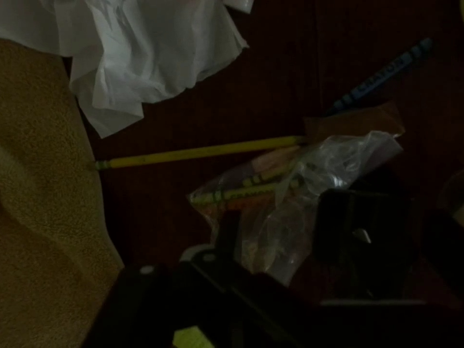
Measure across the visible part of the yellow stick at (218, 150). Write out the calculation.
Actual size ≈ 16.3 cm
Edge pixels: (95, 166), (304, 139)
Size in the image = sqrt((304 - 95)^2 + (166 - 139)^2) = 211 px
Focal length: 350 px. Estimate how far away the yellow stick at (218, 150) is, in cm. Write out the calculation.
Depth = focal length * actual size / size in the image = 350 * 16.3 / 211 = 27.0 cm
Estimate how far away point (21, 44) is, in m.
0.250
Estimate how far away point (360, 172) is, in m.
0.221
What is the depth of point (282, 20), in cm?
23.6
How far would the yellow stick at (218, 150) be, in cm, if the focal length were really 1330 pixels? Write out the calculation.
Depth = focal length * actual size / size in the image = 1330 * 16.3 / 211 = 102.7 cm
